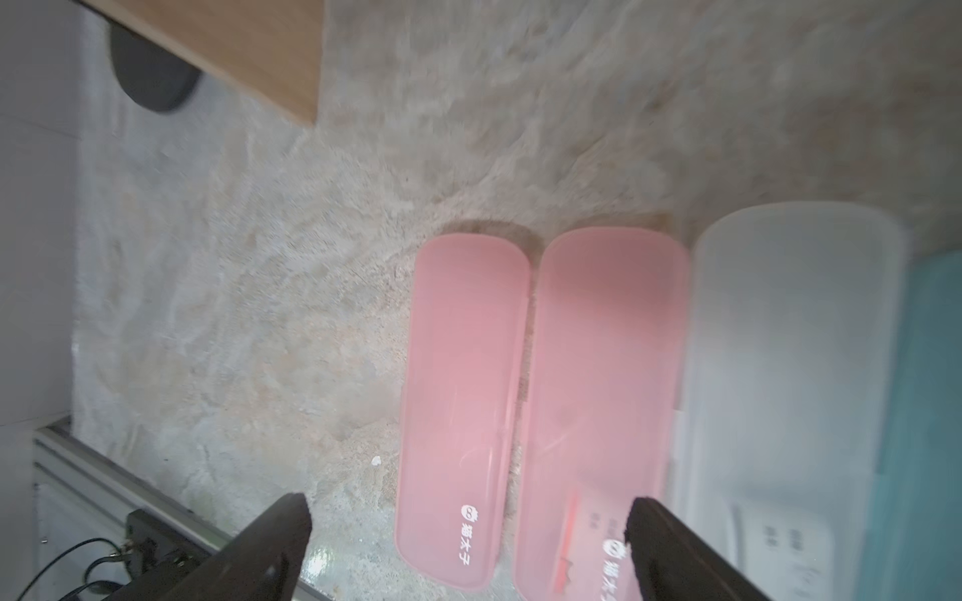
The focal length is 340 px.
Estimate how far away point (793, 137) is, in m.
0.163
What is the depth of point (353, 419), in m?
0.268
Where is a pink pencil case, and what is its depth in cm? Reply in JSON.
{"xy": [472, 272], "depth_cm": 22.4}
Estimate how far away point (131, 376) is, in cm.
36.9
